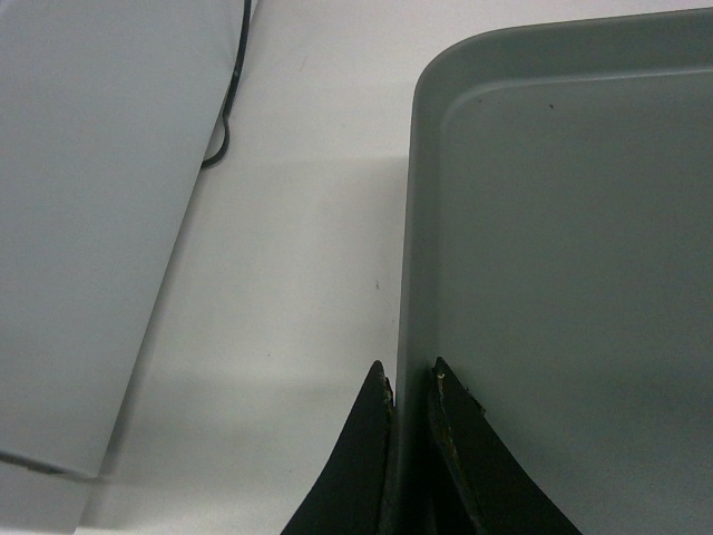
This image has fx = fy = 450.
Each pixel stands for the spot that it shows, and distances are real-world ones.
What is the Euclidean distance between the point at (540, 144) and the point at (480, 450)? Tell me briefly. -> roughly 4.2 inches
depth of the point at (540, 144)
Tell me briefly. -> That's 5.6 inches.
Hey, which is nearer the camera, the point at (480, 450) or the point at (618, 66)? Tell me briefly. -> the point at (480, 450)
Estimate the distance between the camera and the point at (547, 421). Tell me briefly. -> I'd estimate 3.9 inches.
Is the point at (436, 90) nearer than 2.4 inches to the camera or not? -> No
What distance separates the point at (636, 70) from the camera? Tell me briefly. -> Roughly 5.8 inches.
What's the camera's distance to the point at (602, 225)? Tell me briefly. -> About 4.8 inches.
